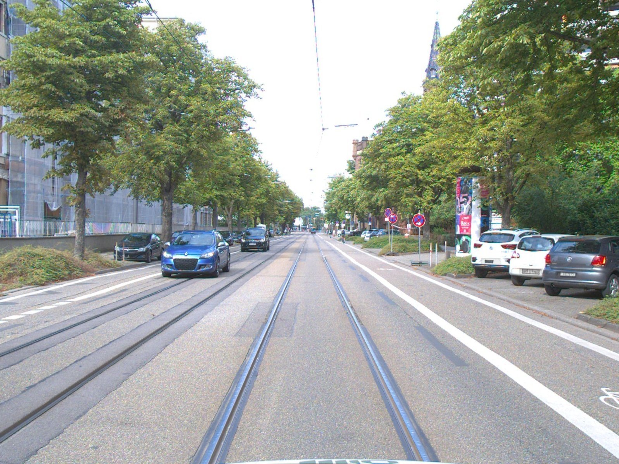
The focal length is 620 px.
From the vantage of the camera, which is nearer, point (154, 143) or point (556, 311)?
point (556, 311)

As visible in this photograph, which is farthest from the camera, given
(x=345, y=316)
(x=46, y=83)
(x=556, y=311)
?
(x=46, y=83)

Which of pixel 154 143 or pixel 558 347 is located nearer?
pixel 558 347

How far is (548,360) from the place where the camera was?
7.68m

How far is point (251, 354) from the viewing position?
7746 mm

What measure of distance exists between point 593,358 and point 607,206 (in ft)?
69.7

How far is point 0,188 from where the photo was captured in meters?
44.2

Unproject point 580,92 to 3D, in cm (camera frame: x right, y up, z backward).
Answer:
(720, 353, -1648)

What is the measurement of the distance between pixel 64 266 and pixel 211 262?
4764 millimetres

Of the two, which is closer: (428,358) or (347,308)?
(428,358)

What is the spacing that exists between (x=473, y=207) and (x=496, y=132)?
6238 mm

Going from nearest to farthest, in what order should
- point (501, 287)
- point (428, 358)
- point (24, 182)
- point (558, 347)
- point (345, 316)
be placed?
point (428, 358) < point (558, 347) < point (345, 316) < point (501, 287) < point (24, 182)

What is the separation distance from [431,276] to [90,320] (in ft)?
47.9

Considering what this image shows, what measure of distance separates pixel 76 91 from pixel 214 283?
28.8 feet

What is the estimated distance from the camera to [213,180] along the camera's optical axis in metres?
47.9

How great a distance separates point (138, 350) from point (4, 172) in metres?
41.8

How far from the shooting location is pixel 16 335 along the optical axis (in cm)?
913

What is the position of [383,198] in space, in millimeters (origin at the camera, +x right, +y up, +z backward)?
(8043, 3429, -67227)

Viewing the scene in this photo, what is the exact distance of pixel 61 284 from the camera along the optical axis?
59.5 ft

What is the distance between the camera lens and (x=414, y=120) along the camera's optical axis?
42.0 m

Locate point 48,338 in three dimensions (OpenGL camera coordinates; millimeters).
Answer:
(-3633, -1419, -8742)

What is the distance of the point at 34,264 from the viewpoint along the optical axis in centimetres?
1871

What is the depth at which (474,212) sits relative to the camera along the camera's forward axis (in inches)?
1122
